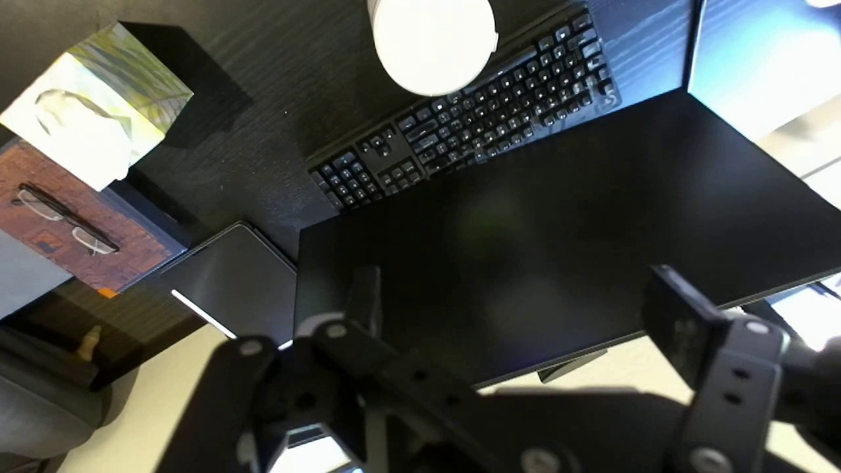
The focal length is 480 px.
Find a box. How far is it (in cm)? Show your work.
Position in the image: (94, 112)
Edges: (50, 157), (153, 56)
Size in the image = √((153 - 50)² + (157 - 56)²) = 144 px
True size ≈ 16.2 cm
Distance from the camera = focal length · true size / size in the image = 480 · 16.2 / 144 = 54.0 cm
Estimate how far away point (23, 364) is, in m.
1.18
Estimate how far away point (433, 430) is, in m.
0.08
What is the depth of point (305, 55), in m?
0.61
